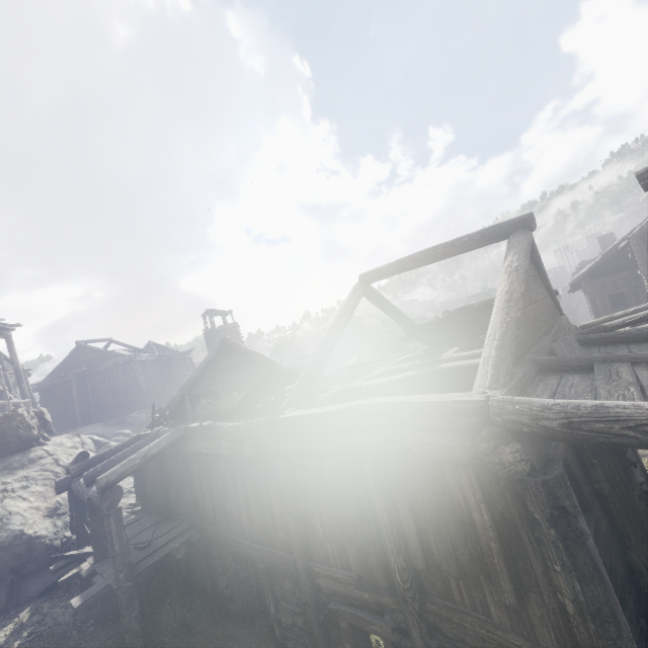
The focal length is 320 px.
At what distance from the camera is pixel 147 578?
10453 millimetres

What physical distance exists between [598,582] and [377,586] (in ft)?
11.1

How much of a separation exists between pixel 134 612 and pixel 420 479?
28.6 ft

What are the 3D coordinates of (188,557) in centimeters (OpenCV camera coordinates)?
(-449, 775, 1077)

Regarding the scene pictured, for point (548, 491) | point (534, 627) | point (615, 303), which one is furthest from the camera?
point (615, 303)

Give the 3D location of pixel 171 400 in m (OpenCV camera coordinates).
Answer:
(-6.75, 3.39, 14.36)

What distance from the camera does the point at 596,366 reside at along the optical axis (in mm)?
4801

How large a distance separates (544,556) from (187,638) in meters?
9.04

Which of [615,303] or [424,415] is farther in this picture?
[615,303]

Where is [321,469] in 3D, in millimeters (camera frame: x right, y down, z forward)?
(-48, 2752, 6137)

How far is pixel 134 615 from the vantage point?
819cm

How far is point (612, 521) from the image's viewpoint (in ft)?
17.1

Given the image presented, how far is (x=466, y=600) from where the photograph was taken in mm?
4434

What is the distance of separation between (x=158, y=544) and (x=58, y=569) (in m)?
3.56

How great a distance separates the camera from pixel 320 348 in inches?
342

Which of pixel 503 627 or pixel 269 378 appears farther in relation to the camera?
pixel 269 378

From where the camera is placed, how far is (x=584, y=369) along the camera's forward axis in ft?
16.4

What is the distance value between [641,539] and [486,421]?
12.8 ft

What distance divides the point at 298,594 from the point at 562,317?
10.2m

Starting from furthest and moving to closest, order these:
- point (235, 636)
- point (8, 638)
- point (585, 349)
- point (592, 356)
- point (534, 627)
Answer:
1. point (8, 638)
2. point (235, 636)
3. point (585, 349)
4. point (592, 356)
5. point (534, 627)

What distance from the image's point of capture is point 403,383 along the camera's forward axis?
288 inches

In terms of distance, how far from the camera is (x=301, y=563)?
6.51 m

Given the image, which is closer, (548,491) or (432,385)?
(548,491)
